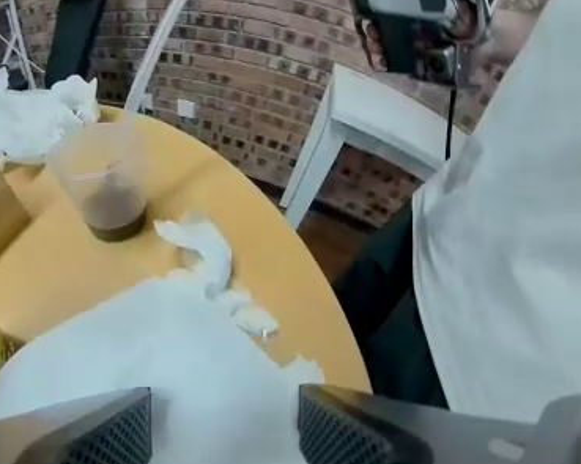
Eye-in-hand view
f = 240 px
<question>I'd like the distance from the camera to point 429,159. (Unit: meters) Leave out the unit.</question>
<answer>0.52</answer>
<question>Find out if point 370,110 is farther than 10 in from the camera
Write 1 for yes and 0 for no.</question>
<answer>1</answer>
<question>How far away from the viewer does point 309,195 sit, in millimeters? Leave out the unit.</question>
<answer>680</answer>
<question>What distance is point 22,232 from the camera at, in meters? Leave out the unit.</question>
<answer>0.13</answer>
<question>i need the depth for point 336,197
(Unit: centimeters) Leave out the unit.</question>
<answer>140</answer>
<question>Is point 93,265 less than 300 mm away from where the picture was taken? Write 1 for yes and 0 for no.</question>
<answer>1</answer>
